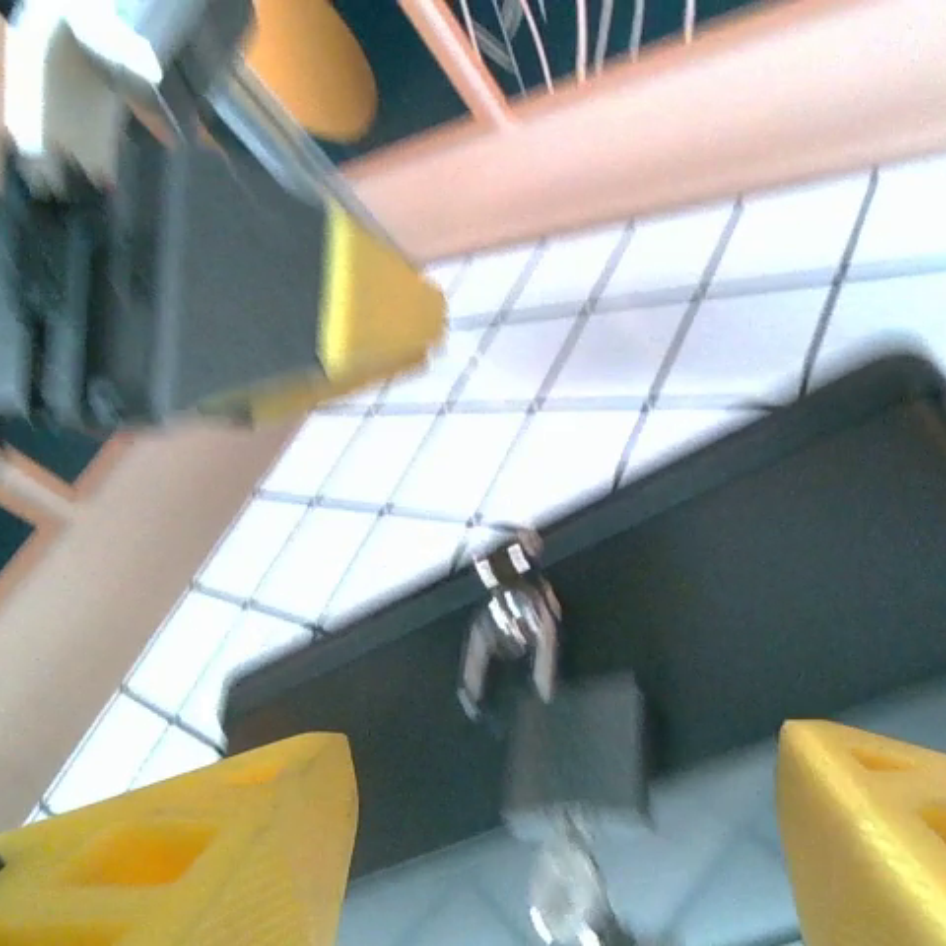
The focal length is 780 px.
Measure the gap from the fingertips to the padlock located at (578, 745).
Options: 35 mm | 16 mm | 164 mm | 76 mm
Answer: 76 mm
How far forward until the jaws are level with the key located at (566, 911)?
Options: 35 mm | 23 mm
Answer: 35 mm
Tell me whether the key located at (566, 911) is above or below the gripper axis in the wrist view, and how far.
Options: 78 mm up | 78 mm down
Answer: 78 mm down
